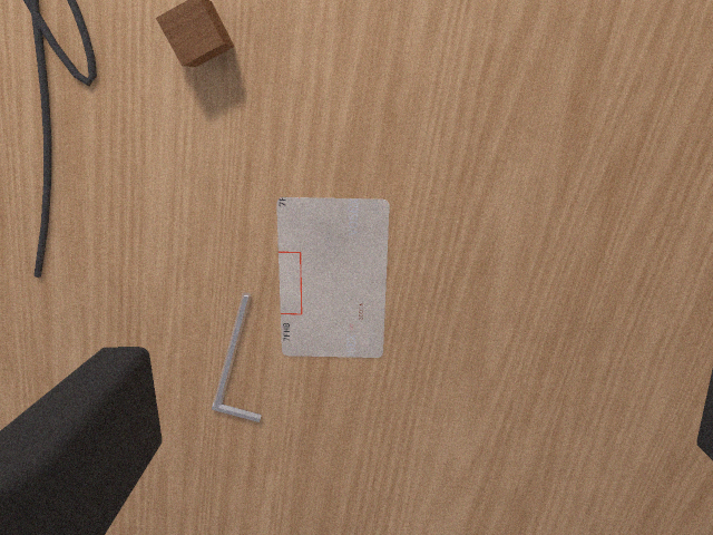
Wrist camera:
Tell me how far into the scene the hex key at (228, 366) sits, measured from the camera. Use a full sentence. -> Relative to the camera, the hex key at (228, 366) sits at a depth of 273 millimeters.
Of the two, the card at (332, 275) and the block at (195, 32), which is closest to the camera? Use a full sentence. -> In the depth comparison of the card at (332, 275) and the block at (195, 32), the closer one is the block.
Ranking the spot at (626, 211) and the spot at (709, 475) by distance from the camera, which comes out farther? Use a full sentence. -> Between the spot at (626, 211) and the spot at (709, 475), the greater distance from the camera belongs to the spot at (709, 475).
Report the depth value at the spot at (604, 449). Use a full sentence. -> The spot at (604, 449) lies at roughly 295 millimeters from the camera.
